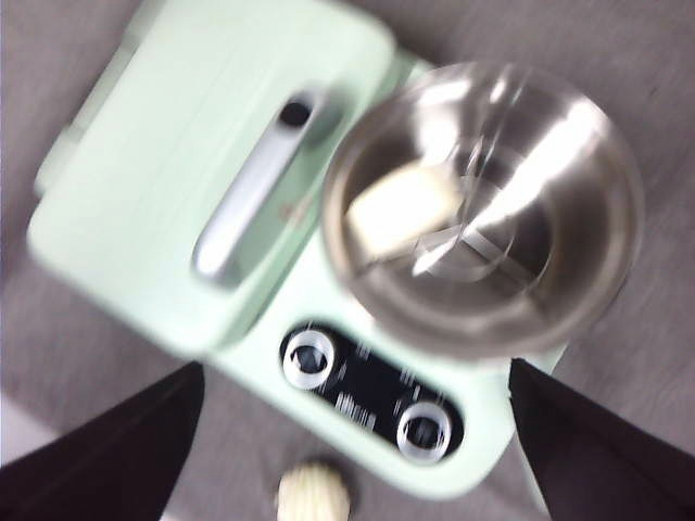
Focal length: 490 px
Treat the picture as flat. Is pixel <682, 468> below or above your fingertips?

below

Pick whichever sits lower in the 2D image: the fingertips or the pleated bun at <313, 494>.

the pleated bun at <313, 494>

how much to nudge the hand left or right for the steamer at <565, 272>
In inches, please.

right 4.2in

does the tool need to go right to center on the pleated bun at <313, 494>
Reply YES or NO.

NO

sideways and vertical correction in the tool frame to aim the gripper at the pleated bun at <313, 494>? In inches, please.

left 1.2in, then down 8.3in

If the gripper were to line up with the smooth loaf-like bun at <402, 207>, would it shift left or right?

right

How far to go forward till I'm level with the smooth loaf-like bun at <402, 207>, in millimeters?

143mm

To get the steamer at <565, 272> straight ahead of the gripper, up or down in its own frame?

down

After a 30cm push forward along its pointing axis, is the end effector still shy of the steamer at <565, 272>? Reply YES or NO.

NO

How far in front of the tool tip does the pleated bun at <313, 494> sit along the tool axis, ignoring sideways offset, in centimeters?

16.3cm

